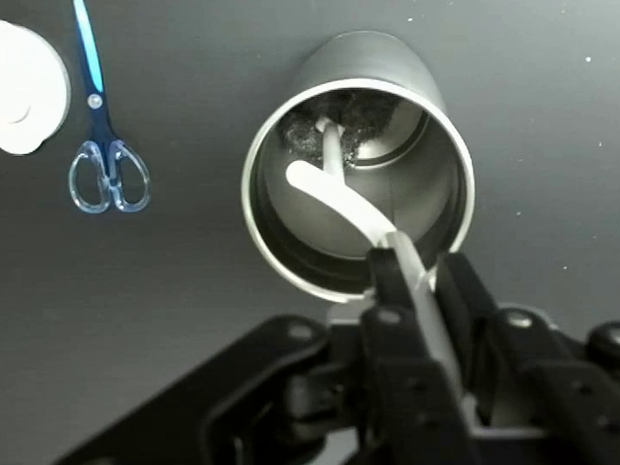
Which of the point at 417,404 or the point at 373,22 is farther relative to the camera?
the point at 373,22

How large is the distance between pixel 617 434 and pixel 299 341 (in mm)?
54

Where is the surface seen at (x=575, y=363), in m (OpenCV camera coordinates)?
(0.044, 0.022, 0.106)

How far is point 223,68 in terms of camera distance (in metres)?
0.44

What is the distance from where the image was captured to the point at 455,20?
1.366 feet

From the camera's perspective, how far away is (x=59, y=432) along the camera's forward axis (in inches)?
22.58

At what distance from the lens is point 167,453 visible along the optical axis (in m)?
0.09

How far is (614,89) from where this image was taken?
16.63 inches

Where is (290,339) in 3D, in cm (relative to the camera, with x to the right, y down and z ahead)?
(-0.4, 2.0, 11.7)

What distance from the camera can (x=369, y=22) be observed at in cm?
42.1

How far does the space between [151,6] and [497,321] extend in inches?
14.92

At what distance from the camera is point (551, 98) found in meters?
0.43

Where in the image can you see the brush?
(346,201)

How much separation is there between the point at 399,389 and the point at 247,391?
0.03m

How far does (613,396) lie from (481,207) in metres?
0.38

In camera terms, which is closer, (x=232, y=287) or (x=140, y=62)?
(x=140, y=62)

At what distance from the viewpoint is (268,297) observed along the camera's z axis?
1.652 feet

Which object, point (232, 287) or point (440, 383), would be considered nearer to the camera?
point (440, 383)

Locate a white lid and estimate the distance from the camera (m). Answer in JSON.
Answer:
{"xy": [9, 86], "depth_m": 0.448}
